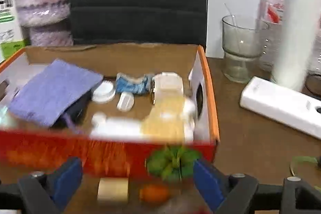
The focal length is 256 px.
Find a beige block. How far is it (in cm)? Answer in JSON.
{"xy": [113, 189], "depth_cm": 25.4}
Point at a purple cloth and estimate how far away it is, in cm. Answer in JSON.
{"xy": [56, 94], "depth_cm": 35.5}
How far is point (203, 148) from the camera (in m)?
0.23
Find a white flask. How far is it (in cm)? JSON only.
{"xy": [298, 25], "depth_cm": 32.1}
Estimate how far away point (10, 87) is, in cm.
39.4
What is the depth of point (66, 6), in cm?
47.6
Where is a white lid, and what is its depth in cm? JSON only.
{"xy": [104, 91], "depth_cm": 39.7}
